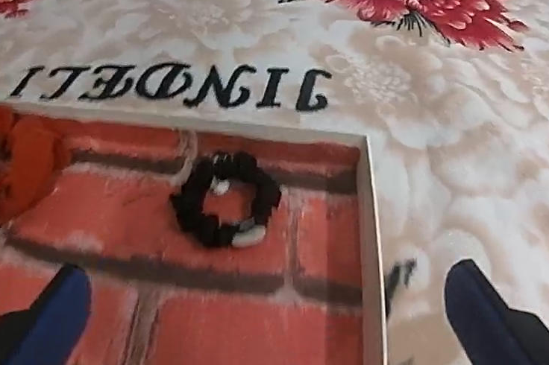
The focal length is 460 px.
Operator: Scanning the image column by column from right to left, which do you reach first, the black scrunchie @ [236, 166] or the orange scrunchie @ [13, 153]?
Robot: the black scrunchie
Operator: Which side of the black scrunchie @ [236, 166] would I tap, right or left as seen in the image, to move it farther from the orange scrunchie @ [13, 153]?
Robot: left
